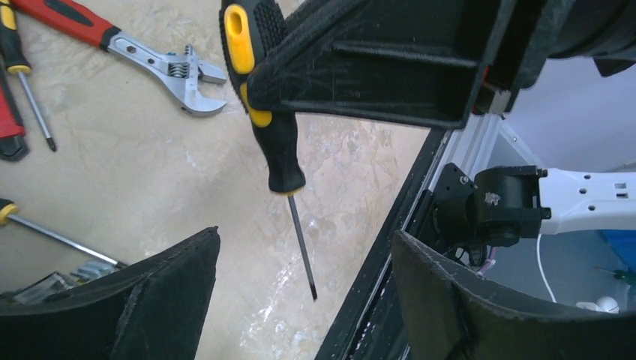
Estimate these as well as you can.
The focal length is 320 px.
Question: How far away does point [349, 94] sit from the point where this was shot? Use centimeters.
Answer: It's roughly 11.9 cm from the lens.

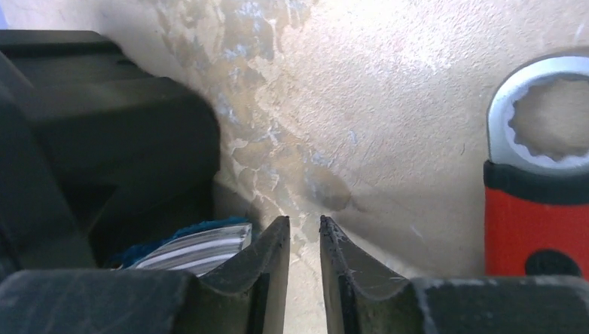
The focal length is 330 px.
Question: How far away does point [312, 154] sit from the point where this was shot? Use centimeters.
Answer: It's roughly 15.0 cm from the lens.

